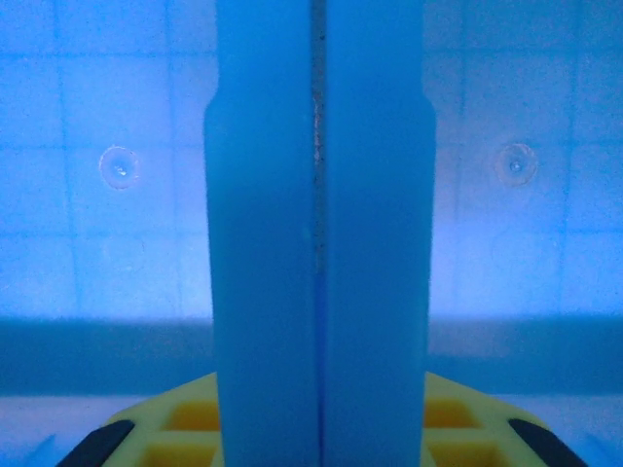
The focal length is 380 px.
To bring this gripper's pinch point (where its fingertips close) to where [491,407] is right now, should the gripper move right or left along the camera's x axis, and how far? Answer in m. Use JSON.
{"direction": "right", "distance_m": 0.030}

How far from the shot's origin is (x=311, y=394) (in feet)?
0.162

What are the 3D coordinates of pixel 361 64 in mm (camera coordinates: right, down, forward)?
(6, -20, 44)

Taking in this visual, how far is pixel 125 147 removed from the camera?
11.2 centimetres

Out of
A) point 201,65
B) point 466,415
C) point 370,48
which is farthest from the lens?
point 201,65

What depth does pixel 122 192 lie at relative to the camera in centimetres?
11.4

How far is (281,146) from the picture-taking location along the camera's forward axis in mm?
46

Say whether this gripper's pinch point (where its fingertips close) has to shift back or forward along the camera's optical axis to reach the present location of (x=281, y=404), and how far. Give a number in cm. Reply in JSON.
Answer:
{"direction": "back", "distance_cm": 4.4}

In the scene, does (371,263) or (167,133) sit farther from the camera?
(167,133)

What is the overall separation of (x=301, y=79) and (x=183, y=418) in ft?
0.188

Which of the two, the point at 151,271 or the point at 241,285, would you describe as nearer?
the point at 241,285

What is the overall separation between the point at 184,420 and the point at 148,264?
0.212ft

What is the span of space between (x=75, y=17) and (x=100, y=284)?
3.05 inches

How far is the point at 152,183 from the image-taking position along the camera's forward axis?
0.113m

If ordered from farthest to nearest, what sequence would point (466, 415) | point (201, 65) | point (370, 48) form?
1. point (201, 65)
2. point (466, 415)
3. point (370, 48)

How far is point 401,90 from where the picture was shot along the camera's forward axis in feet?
0.146

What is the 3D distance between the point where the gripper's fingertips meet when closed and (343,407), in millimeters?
46

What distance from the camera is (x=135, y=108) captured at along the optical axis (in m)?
0.110

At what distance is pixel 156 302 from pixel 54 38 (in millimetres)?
81

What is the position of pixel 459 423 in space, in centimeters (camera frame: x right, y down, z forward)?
(2.5, 3.1, 6.4)

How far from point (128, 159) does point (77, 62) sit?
3.0 centimetres

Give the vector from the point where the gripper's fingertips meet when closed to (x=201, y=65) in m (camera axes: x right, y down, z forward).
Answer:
(-0.033, -0.084, 0.015)

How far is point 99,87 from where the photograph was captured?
0.110 metres

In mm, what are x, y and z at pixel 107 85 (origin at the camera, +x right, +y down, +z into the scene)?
(-60, -44, 110)

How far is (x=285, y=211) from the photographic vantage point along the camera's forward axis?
1.86 inches

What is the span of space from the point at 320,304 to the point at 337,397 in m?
0.012

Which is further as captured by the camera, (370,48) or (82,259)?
(82,259)
